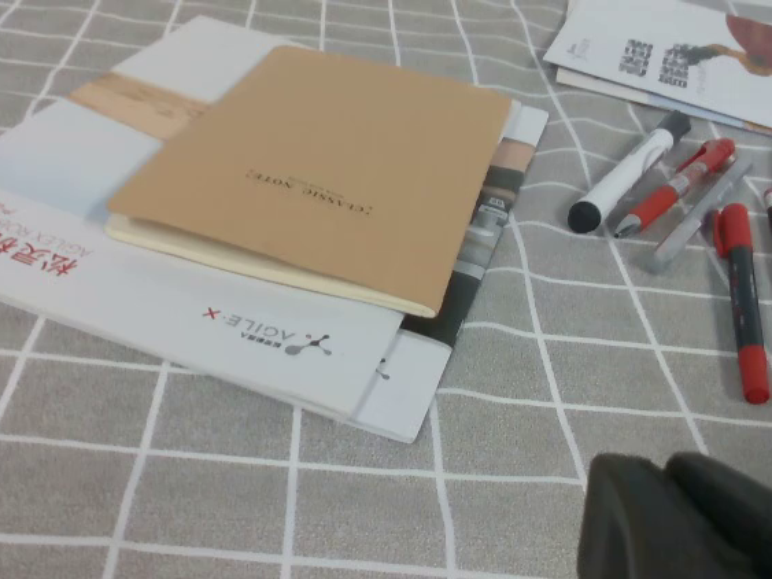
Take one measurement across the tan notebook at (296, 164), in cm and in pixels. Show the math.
Physical size ~ 14.3 cm
Opposite edges: (175, 136), (474, 206)
Apparent size = sqrt((474 - 175)**2 + (206 - 136)**2) = 307 px
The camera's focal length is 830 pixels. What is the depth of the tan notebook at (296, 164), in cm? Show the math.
Distance from the camera = focal length * physical size / apparent size = 830 * 14.3 / 307 = 38.7 cm
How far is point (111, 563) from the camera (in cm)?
23.8
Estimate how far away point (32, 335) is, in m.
0.304
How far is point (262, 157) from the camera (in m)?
0.386
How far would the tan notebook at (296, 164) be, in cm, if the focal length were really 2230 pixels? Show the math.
Distance from the camera = focal length * physical size / apparent size = 2230 * 14.3 / 307 = 103.9 cm
